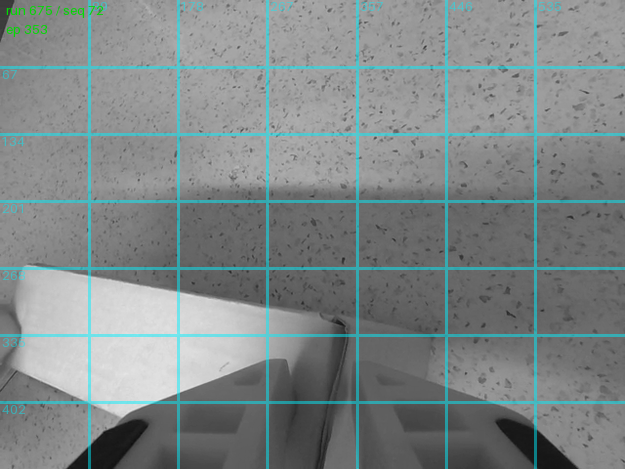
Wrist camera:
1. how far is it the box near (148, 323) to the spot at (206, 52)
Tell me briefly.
Roughly 9.9 inches in a straight line.
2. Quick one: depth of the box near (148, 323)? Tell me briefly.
Looks like 4.7 inches.
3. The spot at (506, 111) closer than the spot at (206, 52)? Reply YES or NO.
YES
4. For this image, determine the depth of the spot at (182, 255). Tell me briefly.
Approximately 10.3 inches.
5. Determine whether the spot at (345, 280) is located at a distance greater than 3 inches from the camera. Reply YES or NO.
YES
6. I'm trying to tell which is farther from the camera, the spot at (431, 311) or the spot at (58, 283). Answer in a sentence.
The more distant is the spot at (431, 311).
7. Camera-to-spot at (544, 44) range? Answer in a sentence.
It's 7.1 inches away.
